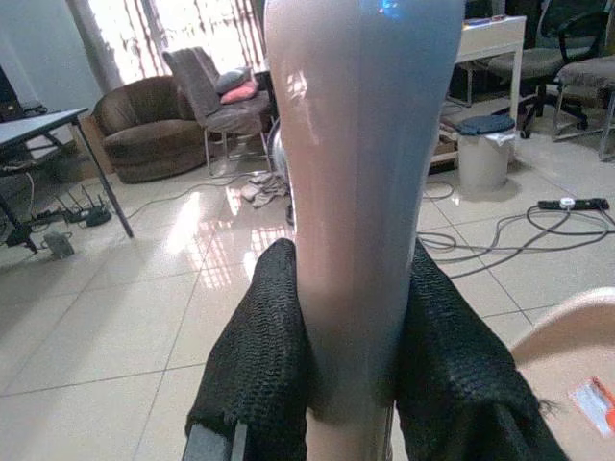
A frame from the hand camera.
Calculate the distance from the spot at column 479, row 250 to the spot at column 497, row 263. [m] Roughly is fine. 0.1
Calculate the distance from the spot at column 389, row 351 to the spot at column 521, row 250. [m] Roughly is fine. 1.4
Calculate the distance from the spot at column 508, row 249 to the spot at column 323, row 355. [m] Roughly is fine. 1.4
How far back from the lens is the spot at column 521, row 250 (m)? Roughly is fine. 1.3
Please identify which of the spot at column 497, row 263 and the spot at column 323, row 355 is nearest the camera. spot at column 323, row 355
how far away is the spot at column 508, row 249 from the camera in this shot
[m] Roughly is fine. 1.3
Camera-to-spot at column 479, row 250 range (m)? Roughly is fine. 1.3
Would the spot at column 311, row 320 be more than 0.03 metres from the camera in this shot? Yes.
